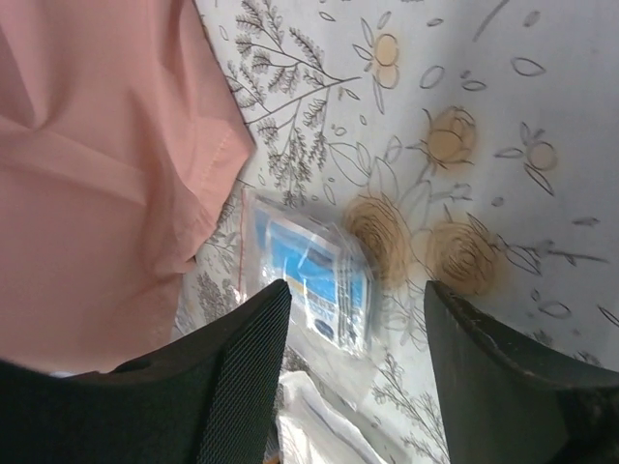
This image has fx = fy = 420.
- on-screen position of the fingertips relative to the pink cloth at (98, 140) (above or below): below
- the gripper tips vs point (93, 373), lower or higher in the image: higher
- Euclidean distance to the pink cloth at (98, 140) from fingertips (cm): 22.3
